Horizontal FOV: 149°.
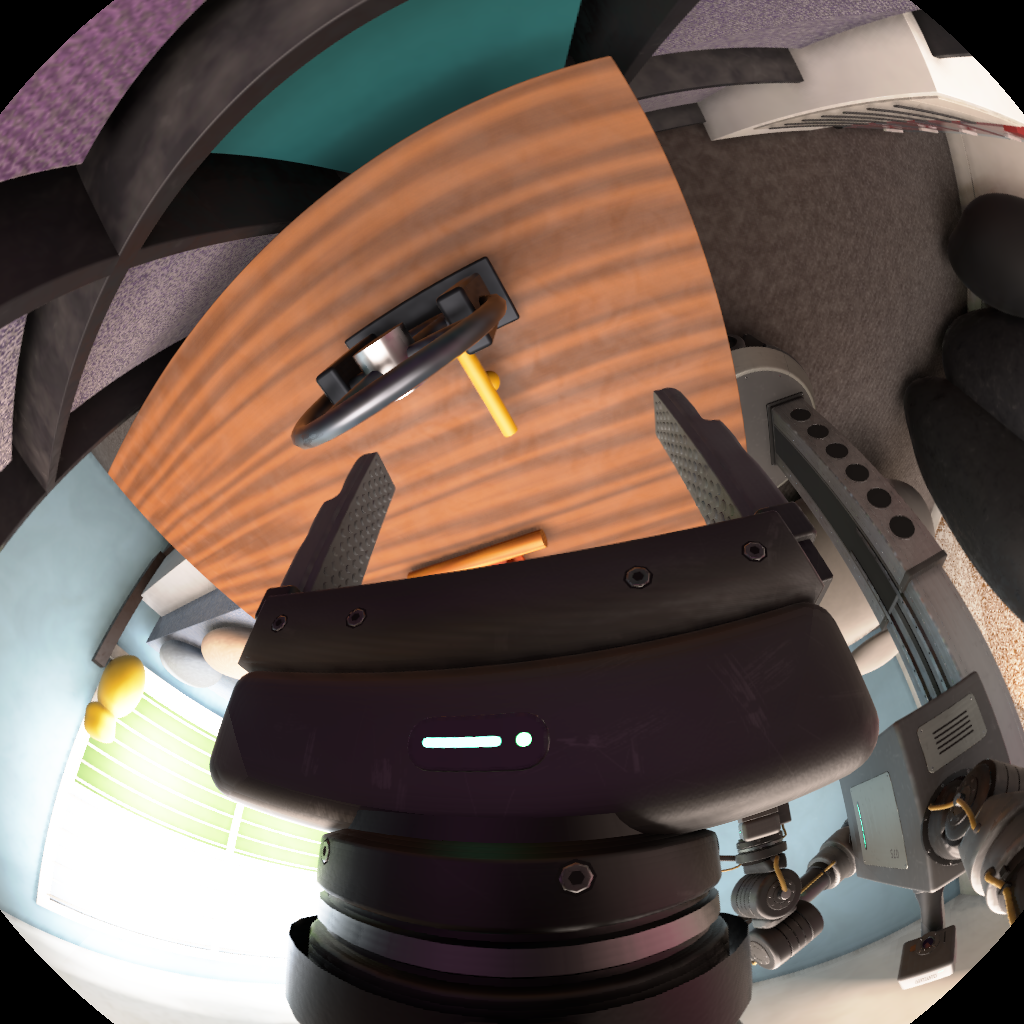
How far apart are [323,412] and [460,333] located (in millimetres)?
159

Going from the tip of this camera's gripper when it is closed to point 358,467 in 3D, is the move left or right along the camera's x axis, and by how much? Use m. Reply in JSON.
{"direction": "left", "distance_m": 0.061}

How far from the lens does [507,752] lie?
0.042 meters

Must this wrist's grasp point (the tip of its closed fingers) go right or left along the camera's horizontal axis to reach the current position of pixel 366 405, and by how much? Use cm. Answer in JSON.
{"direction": "left", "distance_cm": 7.7}

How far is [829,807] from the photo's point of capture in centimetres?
161.3

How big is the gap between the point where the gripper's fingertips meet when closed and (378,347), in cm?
15.0

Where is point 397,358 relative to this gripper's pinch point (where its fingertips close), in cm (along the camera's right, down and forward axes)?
(-7.9, -7.6, 9.4)

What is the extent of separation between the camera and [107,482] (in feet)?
4.793

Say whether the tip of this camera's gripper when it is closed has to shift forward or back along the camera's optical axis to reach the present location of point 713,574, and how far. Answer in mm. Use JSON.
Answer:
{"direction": "back", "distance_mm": 95}

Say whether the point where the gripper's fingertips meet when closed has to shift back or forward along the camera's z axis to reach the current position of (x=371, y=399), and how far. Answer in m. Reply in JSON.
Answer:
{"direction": "forward", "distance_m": 0.038}

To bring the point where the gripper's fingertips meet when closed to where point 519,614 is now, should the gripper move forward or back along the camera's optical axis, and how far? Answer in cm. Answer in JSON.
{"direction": "back", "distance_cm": 9.0}

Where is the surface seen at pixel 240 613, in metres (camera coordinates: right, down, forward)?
(-0.861, 0.322, 1.005)

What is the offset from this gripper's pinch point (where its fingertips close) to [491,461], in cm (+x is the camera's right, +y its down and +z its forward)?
(-2.5, -3.1, 30.5)

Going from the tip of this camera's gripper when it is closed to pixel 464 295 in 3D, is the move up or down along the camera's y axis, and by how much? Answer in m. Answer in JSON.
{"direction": "up", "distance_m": 0.119}

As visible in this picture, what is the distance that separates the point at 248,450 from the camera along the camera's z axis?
0.449 m

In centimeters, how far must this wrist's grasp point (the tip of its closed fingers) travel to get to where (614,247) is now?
27.4

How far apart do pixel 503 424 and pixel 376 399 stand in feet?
0.654

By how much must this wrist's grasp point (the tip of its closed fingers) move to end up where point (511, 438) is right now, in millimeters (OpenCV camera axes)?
(-2, -54, 284)

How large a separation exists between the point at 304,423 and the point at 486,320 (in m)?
0.150

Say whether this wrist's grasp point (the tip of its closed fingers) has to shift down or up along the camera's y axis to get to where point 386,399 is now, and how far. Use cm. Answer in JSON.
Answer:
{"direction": "up", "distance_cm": 3.1}
